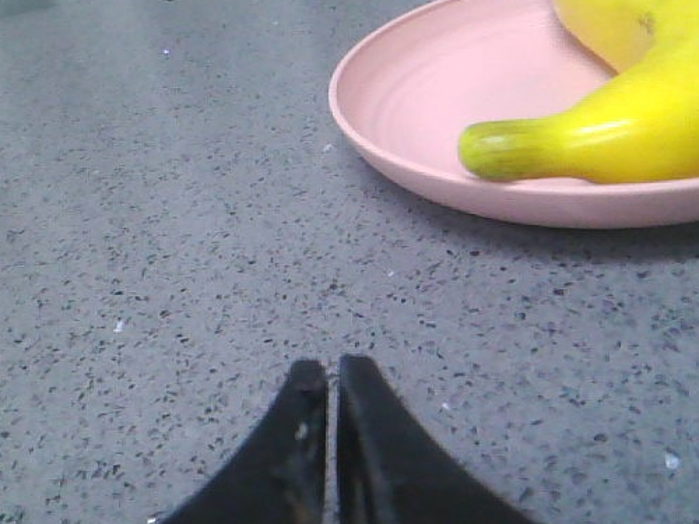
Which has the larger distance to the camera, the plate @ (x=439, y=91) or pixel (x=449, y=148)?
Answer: The plate @ (x=439, y=91)
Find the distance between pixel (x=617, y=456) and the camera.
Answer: 0.153 m
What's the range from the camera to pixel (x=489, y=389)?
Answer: 0.173 m
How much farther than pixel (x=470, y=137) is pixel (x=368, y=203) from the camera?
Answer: 0.058 m
